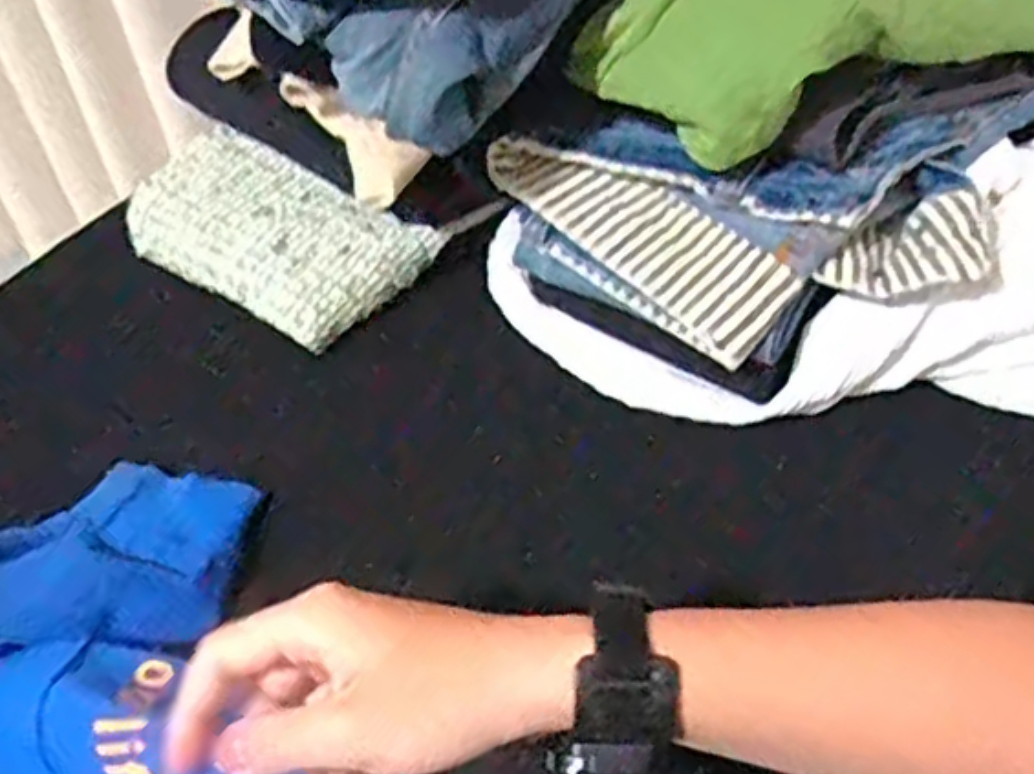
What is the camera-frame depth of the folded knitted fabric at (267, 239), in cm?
62.6
